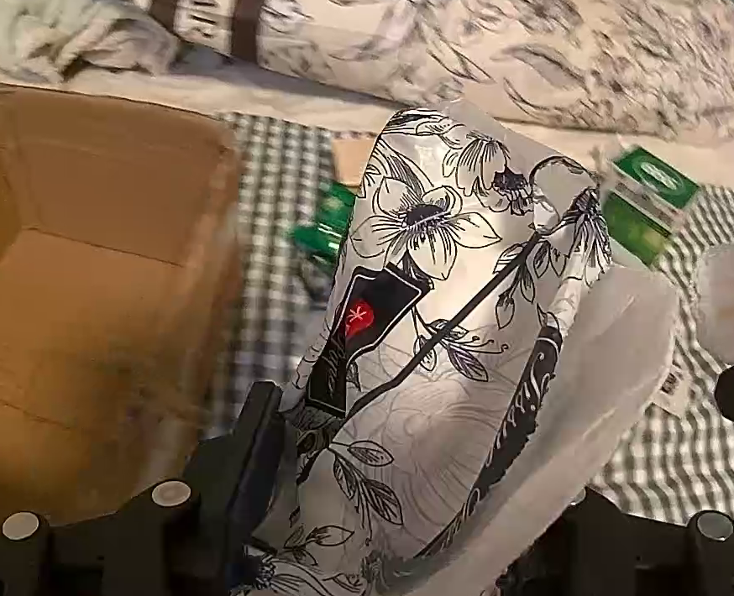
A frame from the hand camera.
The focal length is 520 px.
**Question:** Identify whichever of the spot at pixel [197, 274] and the spot at pixel [641, 236] lies farther from the camera.
a. the spot at pixel [641, 236]
b. the spot at pixel [197, 274]
**Answer:** a

**Question:** How far is the spot at pixel [520, 166] from where the picture was taken?
a. 187 millimeters
b. 369 millimeters
c. 95 millimeters
**Answer:** c

**Question:** Is the spot at pixel [264, 439] more in the foreground than the spot at pixel [165, 174]?
a. No
b. Yes
**Answer:** b

**Question:** which is nearer, the spot at pixel [490, 308] or the spot at pixel [619, 547]
a. the spot at pixel [490, 308]
b. the spot at pixel [619, 547]
**Answer:** b

**Question:** Calculate the distance from the spot at pixel [520, 166] to the spot at pixel [490, 308].
a. 15 millimeters
b. 8 millimeters
c. 55 millimeters
d. 29 millimeters
**Answer:** d

**Question:** Quick check: how far is the spot at pixel [264, 439] from the spot at pixel [619, 547]?
a. 358 millimeters
b. 116 millimeters
c. 204 millimeters
d. 66 millimeters
**Answer:** d

